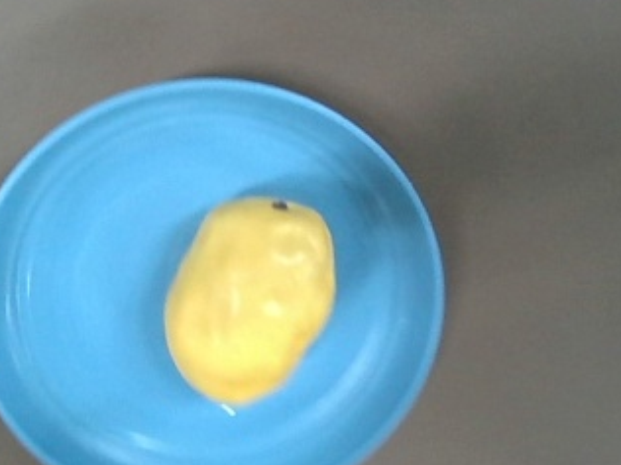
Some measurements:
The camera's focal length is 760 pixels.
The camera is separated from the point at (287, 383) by 0.348m.
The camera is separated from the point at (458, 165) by 0.337m.
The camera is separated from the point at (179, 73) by 0.308m.
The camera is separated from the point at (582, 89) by 0.335m.
